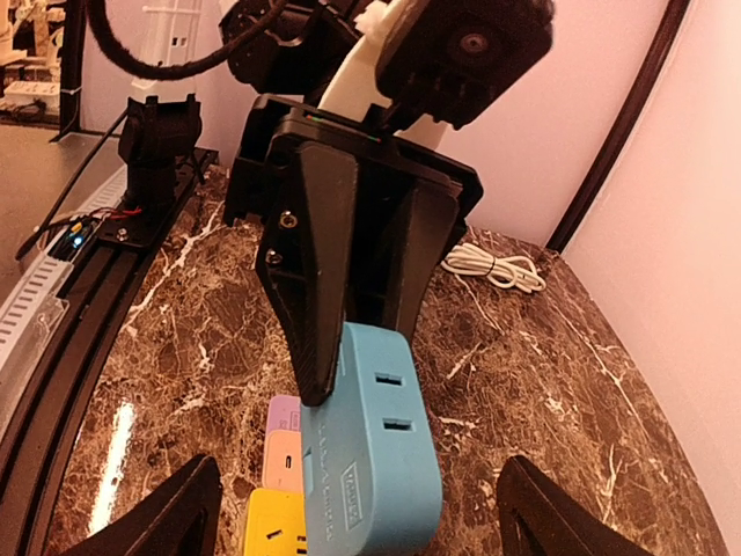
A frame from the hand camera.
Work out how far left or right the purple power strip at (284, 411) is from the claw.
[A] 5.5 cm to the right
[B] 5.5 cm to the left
[B]
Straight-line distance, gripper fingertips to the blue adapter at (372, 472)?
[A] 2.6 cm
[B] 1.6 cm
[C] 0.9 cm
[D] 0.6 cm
[A]
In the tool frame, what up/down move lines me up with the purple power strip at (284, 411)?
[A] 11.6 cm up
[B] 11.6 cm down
[B]
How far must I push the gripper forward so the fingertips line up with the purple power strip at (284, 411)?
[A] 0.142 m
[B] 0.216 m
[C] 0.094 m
[A]
